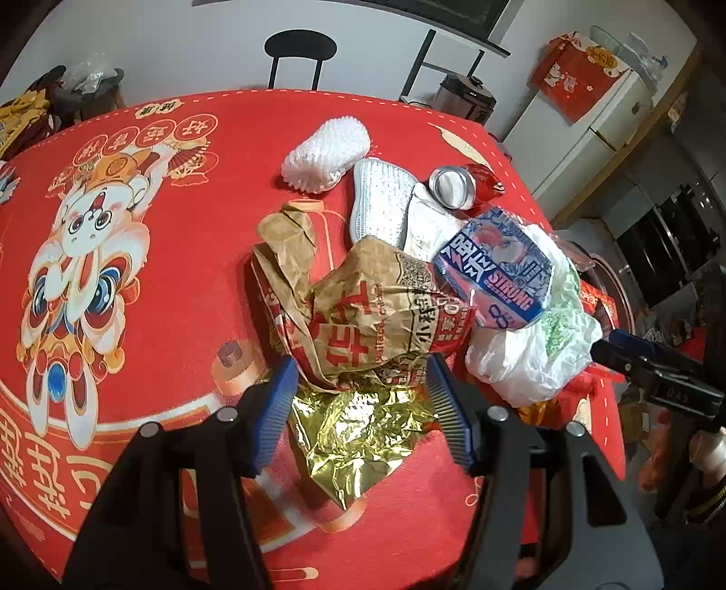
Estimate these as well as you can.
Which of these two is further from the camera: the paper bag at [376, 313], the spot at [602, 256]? the spot at [602, 256]
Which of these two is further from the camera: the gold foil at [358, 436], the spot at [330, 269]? the spot at [330, 269]
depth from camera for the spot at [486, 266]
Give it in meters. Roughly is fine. 0.24 m
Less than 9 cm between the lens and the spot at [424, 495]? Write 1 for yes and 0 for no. 0
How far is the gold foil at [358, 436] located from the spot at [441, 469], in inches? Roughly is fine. 3 in
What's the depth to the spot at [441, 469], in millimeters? 200 mm
